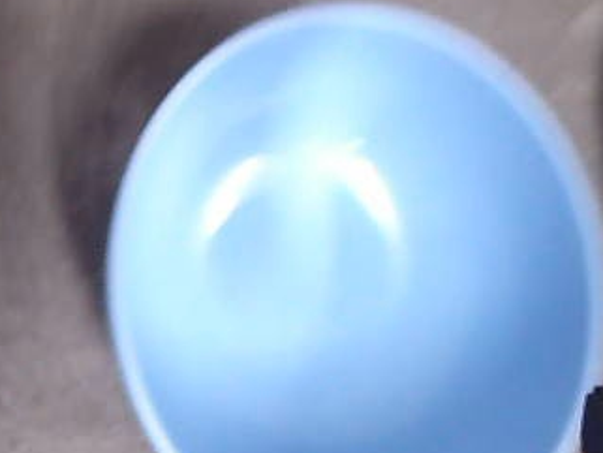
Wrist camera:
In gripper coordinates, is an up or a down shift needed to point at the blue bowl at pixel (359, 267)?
Down.

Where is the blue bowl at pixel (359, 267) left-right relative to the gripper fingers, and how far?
Right: 3 cm.

